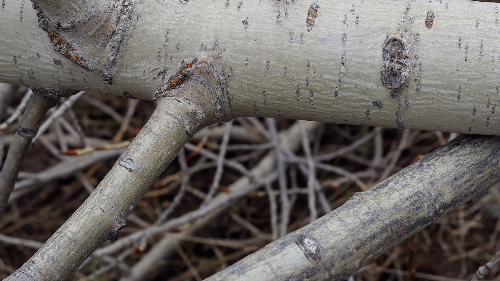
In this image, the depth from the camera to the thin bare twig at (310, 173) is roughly 40.0 cm.
